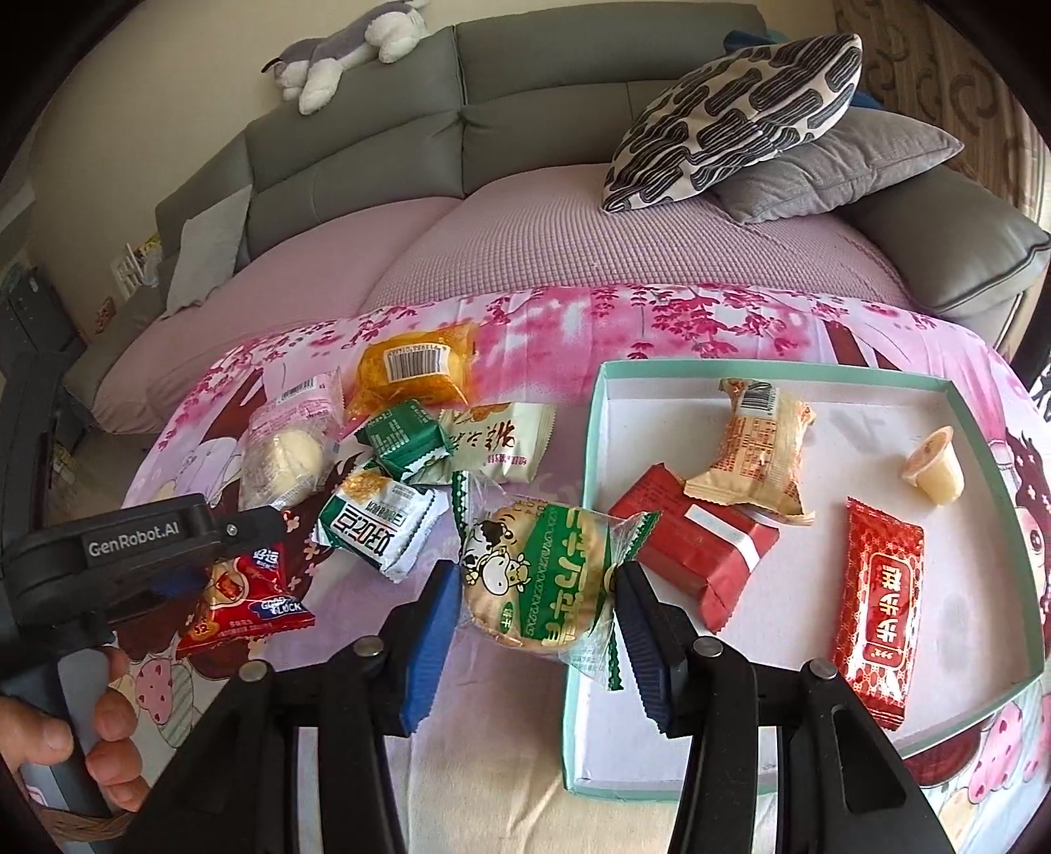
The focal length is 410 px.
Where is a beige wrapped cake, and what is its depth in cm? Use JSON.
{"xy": [762, 454], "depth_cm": 16.5}
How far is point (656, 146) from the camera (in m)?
0.362
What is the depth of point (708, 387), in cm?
23.9
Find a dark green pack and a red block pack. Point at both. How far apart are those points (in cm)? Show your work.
Dark green pack: pixel (401, 441), depth ≈ 22.0 cm
Red block pack: pixel (697, 552), depth ≈ 16.2 cm
Offset in the image plane ≈ 15.4 cm
Depth offset = 22.0 − 16.2 = 5.8 cm
Total distance = √(offset in the image plane² + depth offset²) = √(15.4² + 5.8²) = 16.5 cm
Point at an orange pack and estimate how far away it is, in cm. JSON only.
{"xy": [414, 368], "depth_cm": 26.2}
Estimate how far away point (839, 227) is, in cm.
34.9
